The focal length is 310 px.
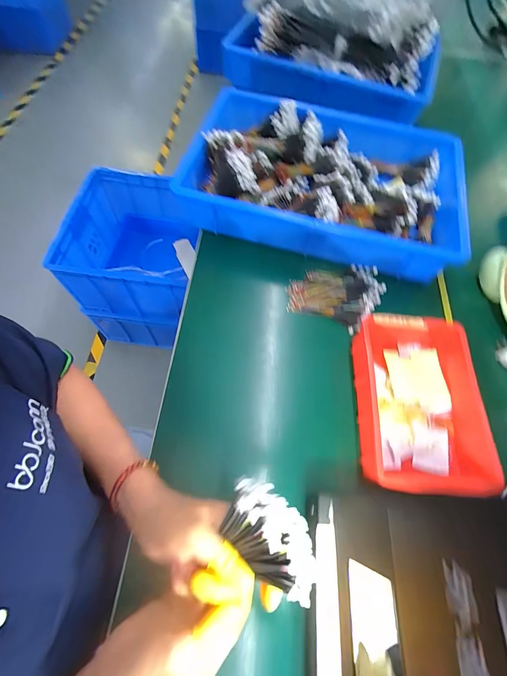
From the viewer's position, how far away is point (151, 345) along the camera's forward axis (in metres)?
1.249

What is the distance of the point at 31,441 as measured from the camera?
0.237 meters

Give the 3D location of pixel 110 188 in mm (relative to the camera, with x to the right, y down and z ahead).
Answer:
(-474, -494, 1041)

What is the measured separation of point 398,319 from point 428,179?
1.217 feet

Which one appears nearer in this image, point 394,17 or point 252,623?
point 252,623

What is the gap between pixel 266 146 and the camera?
0.564 metres

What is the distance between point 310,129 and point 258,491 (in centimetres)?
57.1

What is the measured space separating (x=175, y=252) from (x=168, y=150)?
46.44 inches

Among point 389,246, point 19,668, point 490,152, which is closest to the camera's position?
point 19,668

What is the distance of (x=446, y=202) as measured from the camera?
1.810 feet

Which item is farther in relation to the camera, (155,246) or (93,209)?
(155,246)

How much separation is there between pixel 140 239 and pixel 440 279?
100.3cm

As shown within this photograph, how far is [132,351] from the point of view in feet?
4.069

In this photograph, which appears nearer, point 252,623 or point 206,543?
point 206,543

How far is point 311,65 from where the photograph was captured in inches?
26.98

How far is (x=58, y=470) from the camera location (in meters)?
0.250

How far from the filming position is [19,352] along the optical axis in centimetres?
28.7

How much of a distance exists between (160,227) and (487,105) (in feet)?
3.660

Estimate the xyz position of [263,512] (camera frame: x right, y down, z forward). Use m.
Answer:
(0.007, 0.126, 0.227)

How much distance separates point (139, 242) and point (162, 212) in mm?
141

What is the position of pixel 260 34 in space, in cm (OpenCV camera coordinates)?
(1.4, -65.8, 68.1)

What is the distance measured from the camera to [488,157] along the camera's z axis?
113.0 cm

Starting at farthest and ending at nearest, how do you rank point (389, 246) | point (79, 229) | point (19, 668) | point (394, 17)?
1. point (79, 229)
2. point (394, 17)
3. point (389, 246)
4. point (19, 668)
